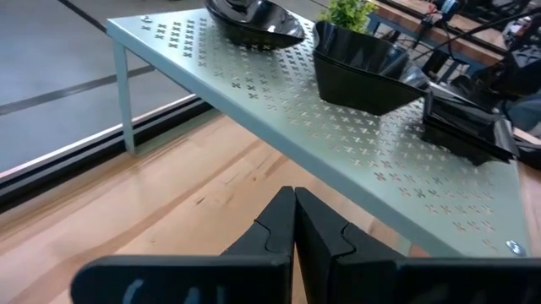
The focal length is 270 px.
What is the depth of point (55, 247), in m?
0.23
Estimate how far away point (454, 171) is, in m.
0.18
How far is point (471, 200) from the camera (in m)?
0.17
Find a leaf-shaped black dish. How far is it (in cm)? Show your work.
Pixel: (273, 24)
Edges: (216, 24), (301, 24)
Size in pixels = 301 - 216 = 85 px
Actual size ≈ 7.5 cm
Depth = focal length × actual size / size in pixels = 270 × 7.5 / 85 = 23.8 cm
